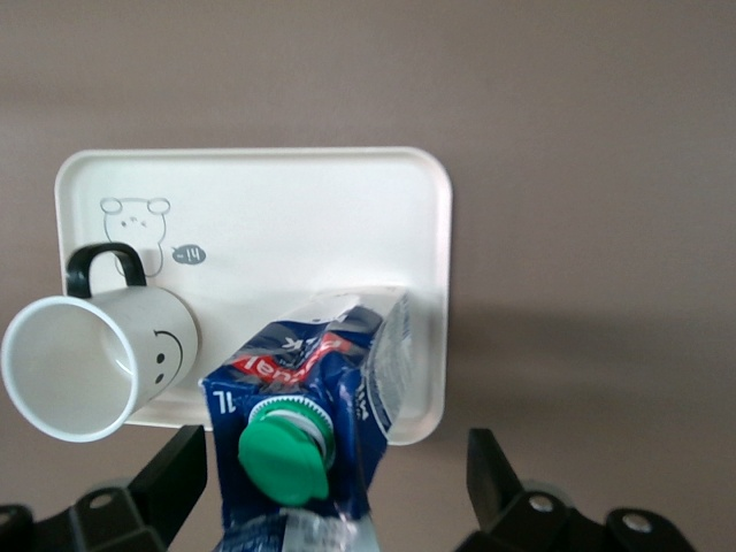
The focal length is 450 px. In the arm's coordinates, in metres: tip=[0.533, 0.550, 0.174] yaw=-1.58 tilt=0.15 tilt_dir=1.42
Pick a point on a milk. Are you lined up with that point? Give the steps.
Milk: at (312, 392)
Spot straight below the gripper: (341, 439)
Error right in the image ≈ -0.006 m
Error up in the image ≈ 0.023 m
Image right, in the arm's axes = (cos(yaw), sin(yaw)) = (cos(-1.58), sin(-1.58)) = (-0.009, -1.000)
Image up, in the arm's axes = (-sin(yaw), cos(yaw)) = (1.000, -0.009)
Move = error right × image right + error up × image up = -0.006 × (-0.009, -1.000) + 0.023 × (1.000, -0.009) = (0.023, 0.006) m
Goal = tip + move = (0.533, 0.550) + (0.023, 0.006) = (0.556, 0.556) m
Distance to move = √(0.023² + 0.006²) = 0.024 m
Lined up (within 0.02 m)? 0.024 ≥ 0.02, so no
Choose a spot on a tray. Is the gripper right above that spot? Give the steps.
Tray: at (289, 196)
Spot straight below the gripper: (341, 439)
Error right in the image ≈ -0.074 m
Error up in the image ≈ 0.104 m
Image right, in the arm's axes = (cos(yaw), sin(yaw)) = (cos(-1.58), sin(-1.58)) = (-0.009, -1.000)
Image up, in the arm's axes = (-sin(yaw), cos(yaw)) = (1.000, -0.009)
Move = error right × image right + error up × image up = -0.074 × (-0.009, -1.000) + 0.104 × (1.000, -0.009) = (0.105, 0.073) m
Goal = tip + move = (0.533, 0.550) + (0.105, 0.073) = (0.638, 0.623) m
Distance to move = √(0.105² + 0.073²) = 0.128 m
Lined up (within 0.02 m)? 0.128 ≥ 0.02, so no
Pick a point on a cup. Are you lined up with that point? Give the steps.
Cup: at (105, 358)
Spot straight below the gripper: (341, 439)
Error right in the image ≈ -0.224 m
Error up in the image ≈ -0.020 m (measured parallel to the ground, though from here the point appears above the landing spot)
Image right, in the arm's axes = (cos(yaw), sin(yaw)) = (cos(-1.58), sin(-1.58)) = (-0.009, -1.000)
Image up, in the arm's axes = (-sin(yaw), cos(yaw)) = (1.000, -0.009)
Move = error right × image right + error up × image up = -0.224 × (-0.009, -1.000) + (-0.020) × (1.000, -0.009) = (-0.018, 0.224) m
Goal = tip + move = (0.533, 0.550) + (-0.018, 0.224) = (0.515, 0.774) m
Distance to move = √((-0.018)² + 0.224²) = 0.225 m
Lined up (within 0.02 m)? 0.225 ≥ 0.02, so no
